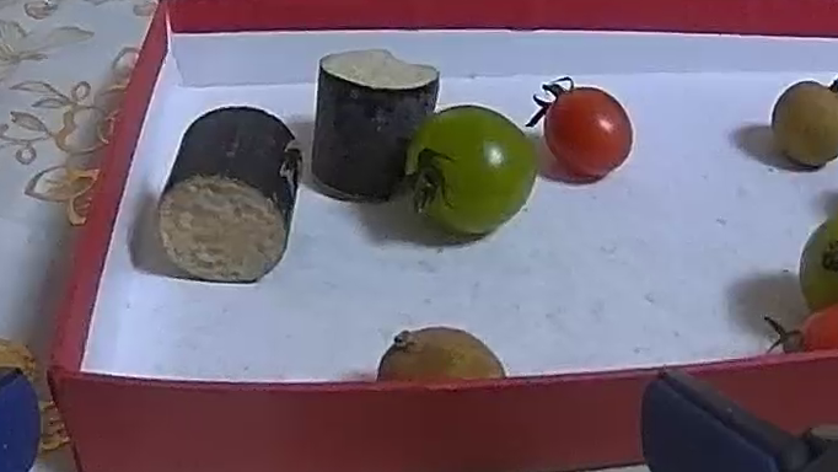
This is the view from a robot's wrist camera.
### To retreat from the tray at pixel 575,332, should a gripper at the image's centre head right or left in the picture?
left

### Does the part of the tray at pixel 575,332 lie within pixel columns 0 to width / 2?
no

